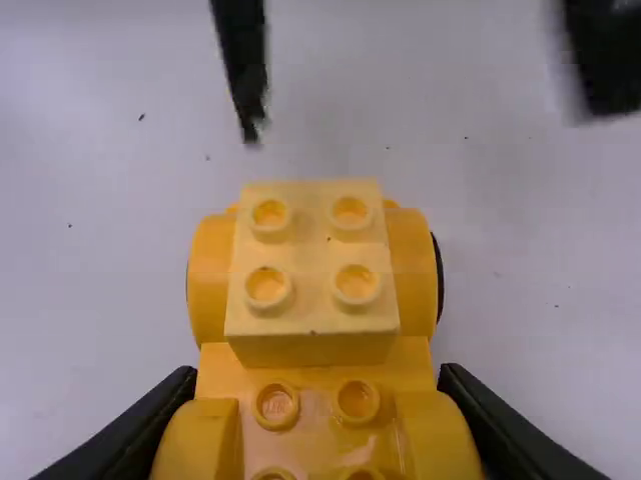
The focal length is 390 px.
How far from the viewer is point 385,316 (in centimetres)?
7.3

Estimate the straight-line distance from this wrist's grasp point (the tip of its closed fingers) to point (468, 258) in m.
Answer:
0.060

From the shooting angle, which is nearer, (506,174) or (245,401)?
(245,401)

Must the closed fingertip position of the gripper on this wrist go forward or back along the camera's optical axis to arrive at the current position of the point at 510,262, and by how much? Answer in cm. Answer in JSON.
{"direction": "forward", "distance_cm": 2.5}

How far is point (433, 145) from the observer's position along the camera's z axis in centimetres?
14.9

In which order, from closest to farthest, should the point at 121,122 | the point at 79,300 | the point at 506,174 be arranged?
the point at 79,300 < the point at 506,174 < the point at 121,122

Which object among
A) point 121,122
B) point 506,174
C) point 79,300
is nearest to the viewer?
point 79,300

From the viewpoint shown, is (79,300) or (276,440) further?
(79,300)

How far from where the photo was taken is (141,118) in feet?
0.534

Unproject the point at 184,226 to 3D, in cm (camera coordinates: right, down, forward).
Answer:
(-4.6, -0.6, 13.2)

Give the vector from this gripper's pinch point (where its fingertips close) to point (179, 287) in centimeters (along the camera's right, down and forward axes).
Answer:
(-4.4, -2.2, 2.4)

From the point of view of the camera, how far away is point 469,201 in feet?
0.439

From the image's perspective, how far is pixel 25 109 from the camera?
169 millimetres

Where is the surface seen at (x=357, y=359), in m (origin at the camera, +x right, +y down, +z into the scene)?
(0.007, 0.024, 0.081)

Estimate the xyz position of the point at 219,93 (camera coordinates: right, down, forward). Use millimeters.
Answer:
(-44, -66, 170)

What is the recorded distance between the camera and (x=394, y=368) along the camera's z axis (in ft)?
0.273

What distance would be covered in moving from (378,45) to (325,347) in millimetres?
162

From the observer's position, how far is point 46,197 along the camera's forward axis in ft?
0.462

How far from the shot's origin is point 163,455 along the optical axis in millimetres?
65

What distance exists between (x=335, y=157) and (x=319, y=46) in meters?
0.075

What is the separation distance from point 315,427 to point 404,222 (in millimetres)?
49

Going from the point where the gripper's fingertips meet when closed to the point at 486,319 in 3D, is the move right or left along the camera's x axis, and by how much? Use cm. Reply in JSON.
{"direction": "right", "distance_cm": 4.6}

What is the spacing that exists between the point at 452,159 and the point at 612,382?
85mm

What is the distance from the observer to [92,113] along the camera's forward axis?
0.166 metres

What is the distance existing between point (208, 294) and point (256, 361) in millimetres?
18

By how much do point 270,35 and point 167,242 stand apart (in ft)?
0.411

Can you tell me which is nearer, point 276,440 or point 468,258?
point 276,440
